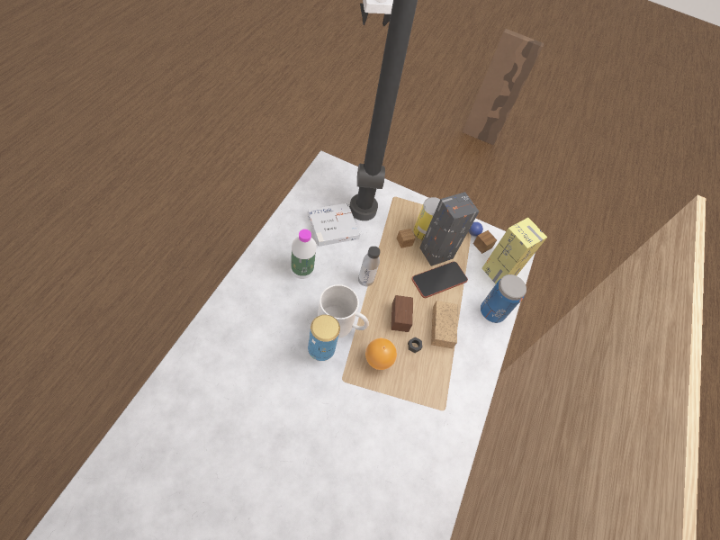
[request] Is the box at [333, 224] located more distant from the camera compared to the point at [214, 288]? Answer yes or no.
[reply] No.
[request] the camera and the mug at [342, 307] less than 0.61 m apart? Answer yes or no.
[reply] No.
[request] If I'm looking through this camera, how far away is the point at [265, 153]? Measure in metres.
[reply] 2.66 m.
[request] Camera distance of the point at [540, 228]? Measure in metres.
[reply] 2.65 m.
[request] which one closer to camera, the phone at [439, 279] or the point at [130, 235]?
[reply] The phone at [439, 279].
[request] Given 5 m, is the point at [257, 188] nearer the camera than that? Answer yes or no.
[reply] Yes.
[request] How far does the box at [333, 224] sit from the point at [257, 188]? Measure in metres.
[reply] 1.29 m.
